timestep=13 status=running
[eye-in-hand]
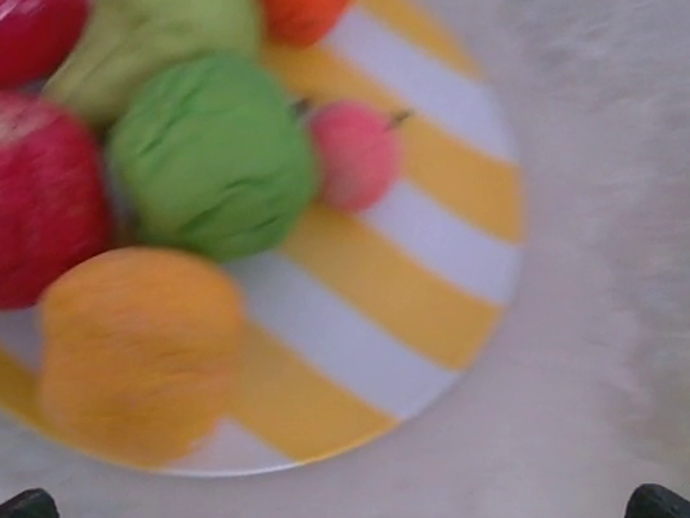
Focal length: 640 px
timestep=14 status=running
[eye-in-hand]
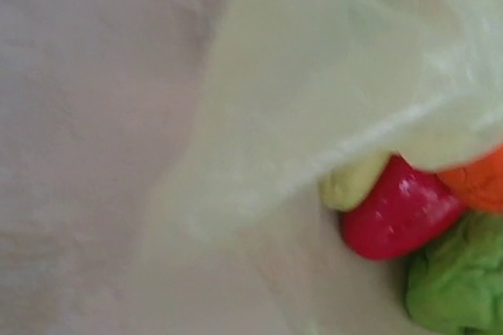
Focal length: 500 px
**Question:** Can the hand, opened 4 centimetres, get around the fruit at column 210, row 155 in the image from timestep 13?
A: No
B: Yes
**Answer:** A

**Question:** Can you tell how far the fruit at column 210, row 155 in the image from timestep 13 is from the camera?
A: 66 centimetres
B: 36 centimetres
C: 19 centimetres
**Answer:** C

